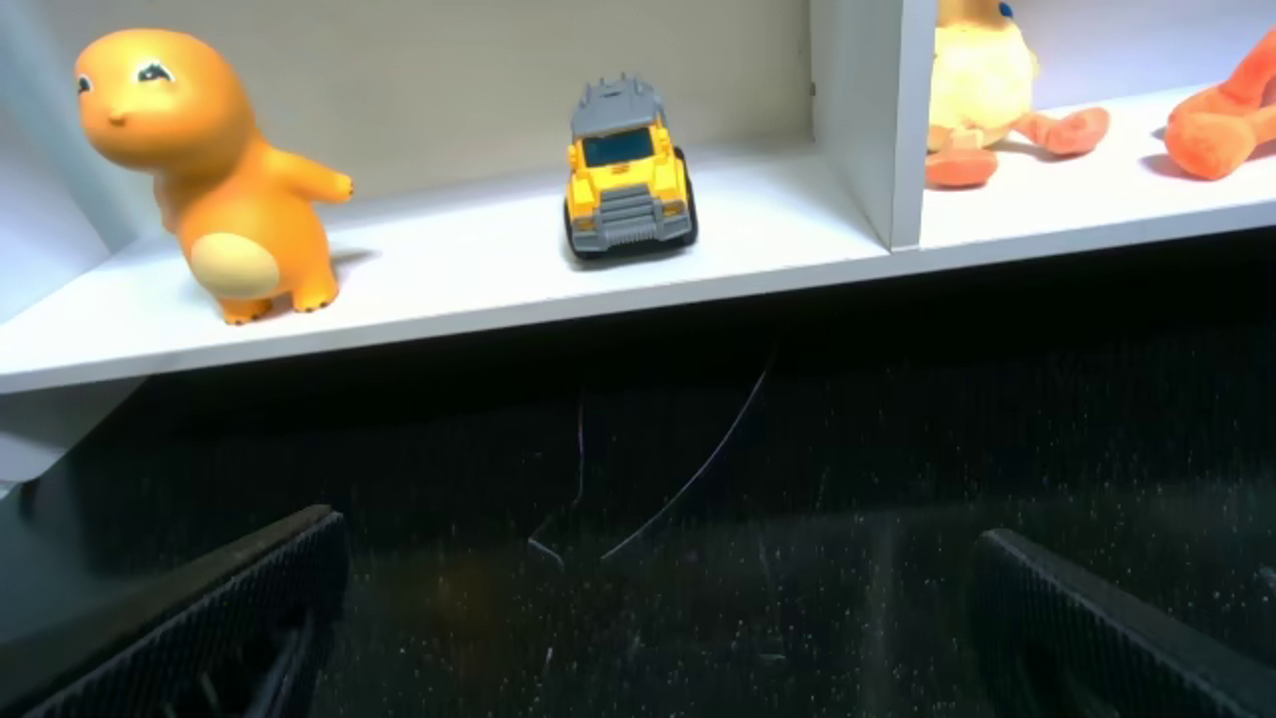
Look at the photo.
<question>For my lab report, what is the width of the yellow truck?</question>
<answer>5.5 centimetres</answer>
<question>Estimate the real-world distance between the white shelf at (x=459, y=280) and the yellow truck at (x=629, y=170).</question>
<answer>10.5 centimetres</answer>
